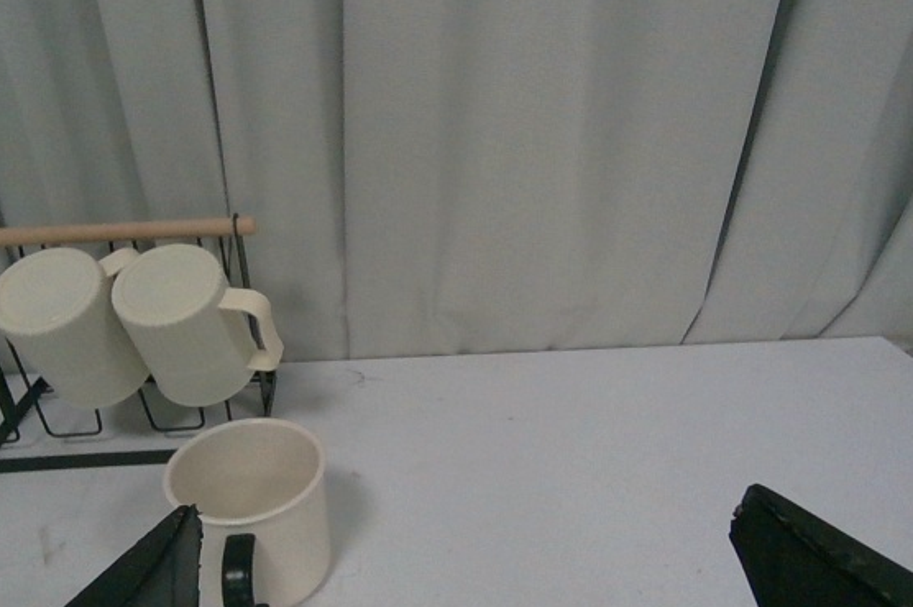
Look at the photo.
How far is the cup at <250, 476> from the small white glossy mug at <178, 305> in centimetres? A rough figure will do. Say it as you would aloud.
Twelve centimetres.
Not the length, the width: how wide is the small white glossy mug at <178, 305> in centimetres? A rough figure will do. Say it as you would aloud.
Eight centimetres.
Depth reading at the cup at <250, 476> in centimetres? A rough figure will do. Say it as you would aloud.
Forty-four centimetres.
